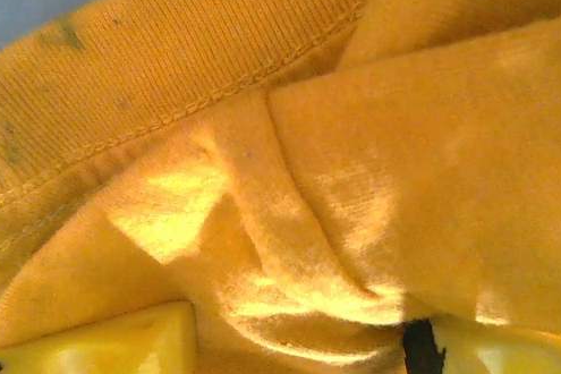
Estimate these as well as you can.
Question: In the wrist cam view, is the ribbed collar seen at (159, 56) up or down from where the gripper points, and by how much? Answer in a sentence.
Answer: The gripper's vertical error to the ribbed collar seen at (159, 56), expressed in its own frame, is 5.6 centimetres up.

Question: how far is the ribbed collar seen at (159, 56) off the gripper centerline, left or right? Answer in a sentence.
Answer: To line the gripper up with the ribbed collar seen at (159, 56), it needs to move 2.2 centimetres left.

